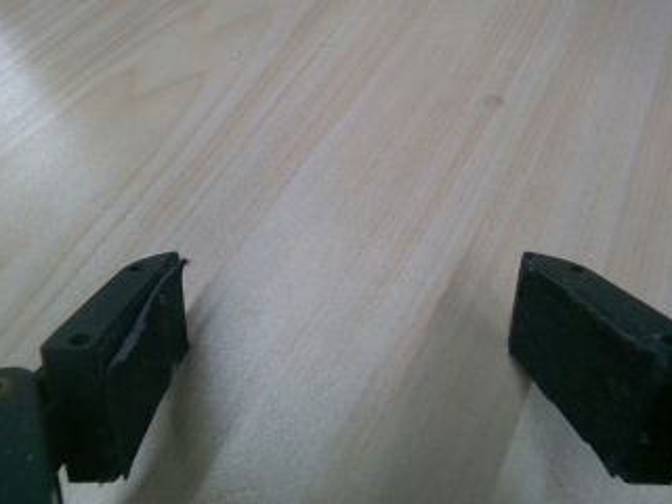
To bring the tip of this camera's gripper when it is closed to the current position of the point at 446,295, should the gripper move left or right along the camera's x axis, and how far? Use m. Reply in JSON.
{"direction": "right", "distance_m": 0.026}

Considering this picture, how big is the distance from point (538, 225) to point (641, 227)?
0.092ft

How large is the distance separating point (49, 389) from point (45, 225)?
75 mm

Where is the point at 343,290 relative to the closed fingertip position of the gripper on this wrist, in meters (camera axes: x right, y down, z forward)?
(0.000, 0.002, 0.000)

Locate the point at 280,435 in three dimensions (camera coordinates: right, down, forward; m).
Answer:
(-0.012, 0.039, 0.096)

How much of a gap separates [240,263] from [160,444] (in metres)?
0.045

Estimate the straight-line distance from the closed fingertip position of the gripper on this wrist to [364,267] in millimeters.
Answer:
7

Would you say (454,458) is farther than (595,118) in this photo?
No

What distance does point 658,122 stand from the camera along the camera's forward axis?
0.491 feet

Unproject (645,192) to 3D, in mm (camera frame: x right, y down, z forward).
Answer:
(88, -17, 136)

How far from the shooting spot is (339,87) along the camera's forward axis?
0.149m

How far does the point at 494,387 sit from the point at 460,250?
0.035 meters

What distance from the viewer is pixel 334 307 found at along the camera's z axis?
4.37 inches

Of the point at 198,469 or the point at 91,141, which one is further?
the point at 91,141

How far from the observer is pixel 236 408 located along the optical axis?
9.8 cm

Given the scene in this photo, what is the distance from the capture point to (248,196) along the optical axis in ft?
0.412

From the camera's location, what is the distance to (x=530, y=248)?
12.3 centimetres

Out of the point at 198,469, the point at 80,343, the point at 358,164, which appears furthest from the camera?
the point at 358,164

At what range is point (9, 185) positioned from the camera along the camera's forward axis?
0.399ft

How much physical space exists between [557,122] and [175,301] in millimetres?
127

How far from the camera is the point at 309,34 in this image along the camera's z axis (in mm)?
162

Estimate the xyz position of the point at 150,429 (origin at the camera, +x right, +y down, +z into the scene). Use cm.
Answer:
(-3.9, 3.7, 9.3)

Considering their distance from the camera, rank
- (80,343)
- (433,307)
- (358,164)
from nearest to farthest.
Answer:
(80,343) < (433,307) < (358,164)

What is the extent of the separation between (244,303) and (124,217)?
42 mm

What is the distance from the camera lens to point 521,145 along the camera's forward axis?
0.142 m

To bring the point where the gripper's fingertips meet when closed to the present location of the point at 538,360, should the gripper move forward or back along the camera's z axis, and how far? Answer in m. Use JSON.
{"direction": "back", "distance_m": 0.030}

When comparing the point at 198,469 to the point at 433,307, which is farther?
the point at 433,307
